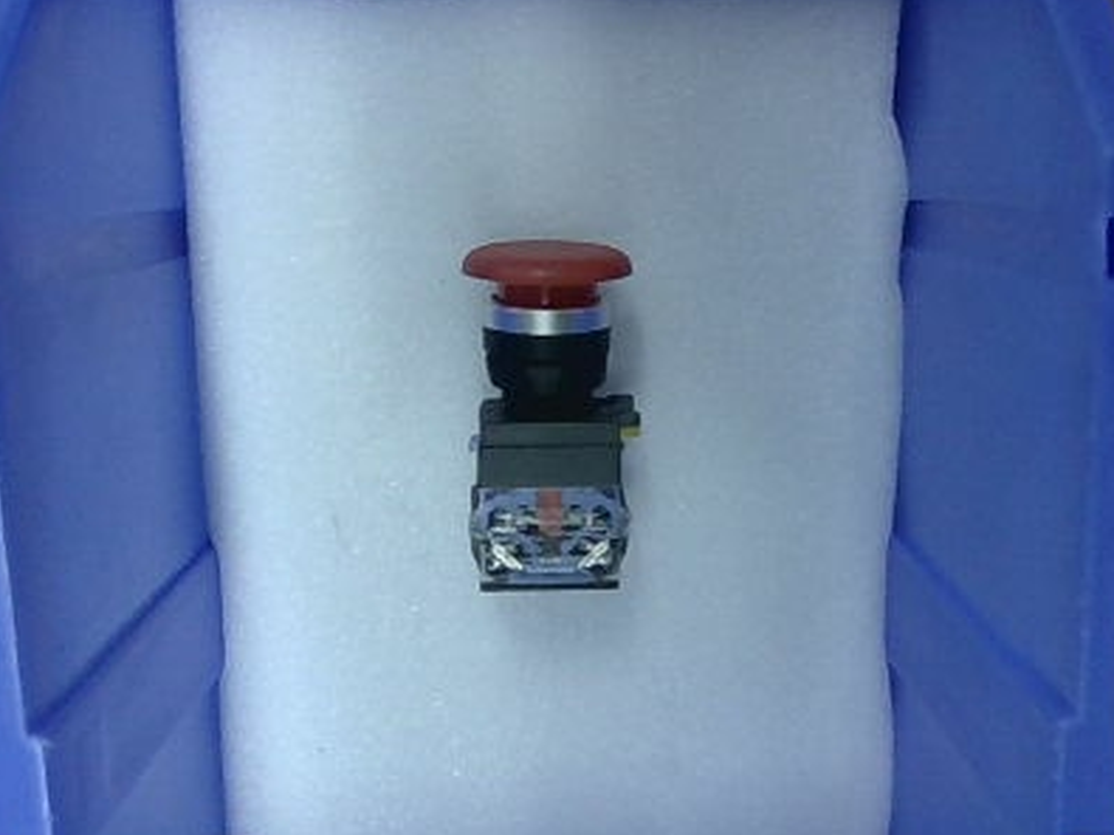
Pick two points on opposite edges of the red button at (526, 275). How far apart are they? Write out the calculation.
Physical span ≈ 3.5 cm
Edges: (469, 275), (627, 275)
Span in pixels = 627 − 469 = 158 px
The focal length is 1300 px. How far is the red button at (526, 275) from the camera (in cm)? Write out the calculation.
Depth = focal length × physical span ÷ span in pixels = 1300 × 3.5 ÷ 158 = 28.8 cm
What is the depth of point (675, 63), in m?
0.314
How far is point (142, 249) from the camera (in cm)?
29.0
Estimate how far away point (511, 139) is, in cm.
31.7
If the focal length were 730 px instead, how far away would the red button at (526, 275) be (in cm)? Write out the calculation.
Depth = focal length × physical span ÷ span in pixels = 730 × 3.5 ÷ 158 = 16.2 cm
